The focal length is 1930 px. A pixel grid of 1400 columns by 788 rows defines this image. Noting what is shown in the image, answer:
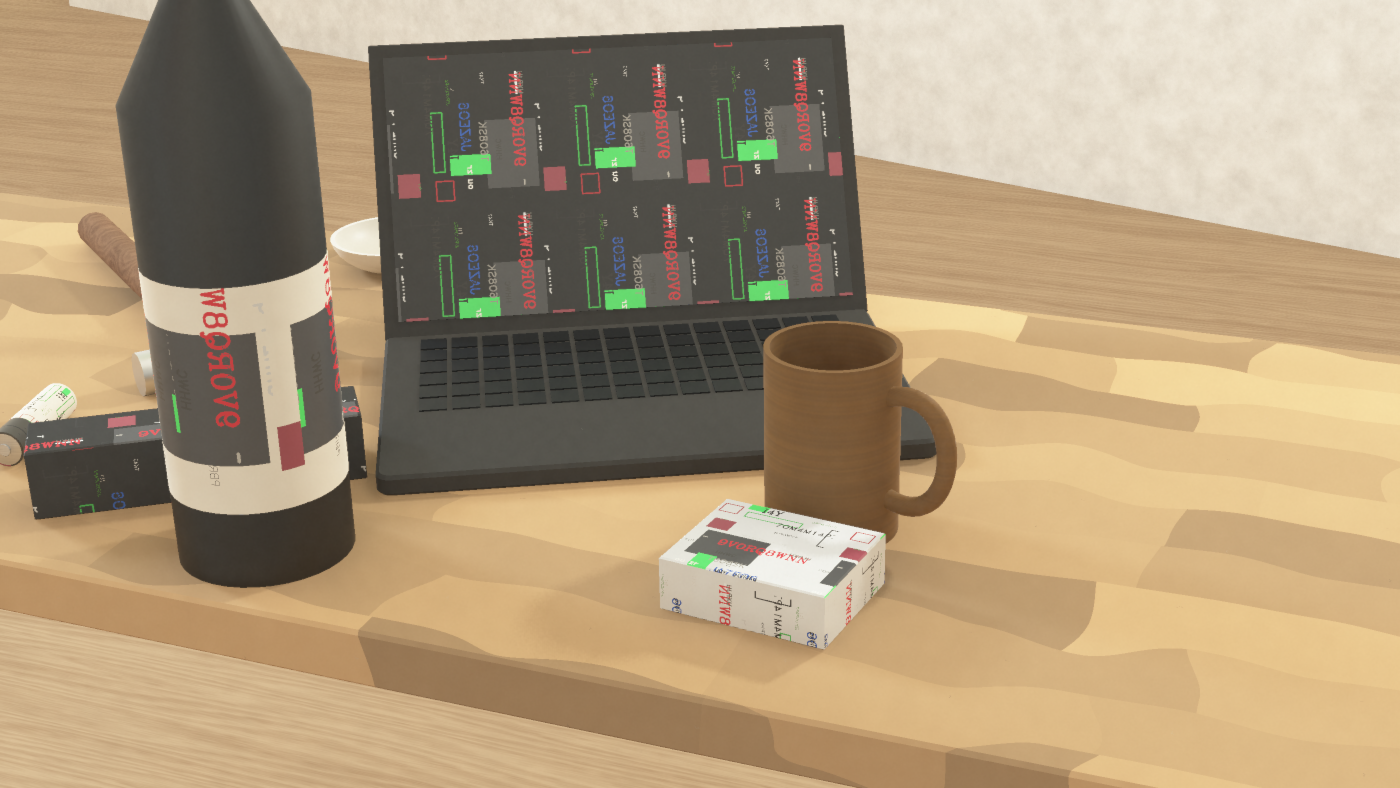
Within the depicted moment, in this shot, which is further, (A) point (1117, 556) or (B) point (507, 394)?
(B) point (507, 394)

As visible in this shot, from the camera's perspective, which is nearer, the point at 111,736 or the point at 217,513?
the point at 217,513

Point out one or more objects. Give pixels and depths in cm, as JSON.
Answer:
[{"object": "mug", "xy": [845, 427], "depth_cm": 93.1}, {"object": "battery", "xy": [37, 410], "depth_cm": 109.3}]

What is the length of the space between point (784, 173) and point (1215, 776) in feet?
1.878

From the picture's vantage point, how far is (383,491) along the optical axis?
1.027 meters

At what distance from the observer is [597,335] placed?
1203mm

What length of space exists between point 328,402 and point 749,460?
0.780 feet

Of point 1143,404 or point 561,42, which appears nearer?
point 1143,404

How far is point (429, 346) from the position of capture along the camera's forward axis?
1191 millimetres

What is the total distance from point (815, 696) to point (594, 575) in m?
0.152

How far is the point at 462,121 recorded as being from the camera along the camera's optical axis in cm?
122.7

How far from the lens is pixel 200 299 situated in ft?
2.887

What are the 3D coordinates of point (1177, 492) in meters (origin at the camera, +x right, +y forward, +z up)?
(0.252, 1.016, -0.052)

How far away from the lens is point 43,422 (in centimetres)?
103.2

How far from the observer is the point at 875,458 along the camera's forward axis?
943mm

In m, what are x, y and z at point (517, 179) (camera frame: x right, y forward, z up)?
(-0.116, 1.226, 0.137)

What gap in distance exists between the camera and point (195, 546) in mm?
939

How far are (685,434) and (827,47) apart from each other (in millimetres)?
325
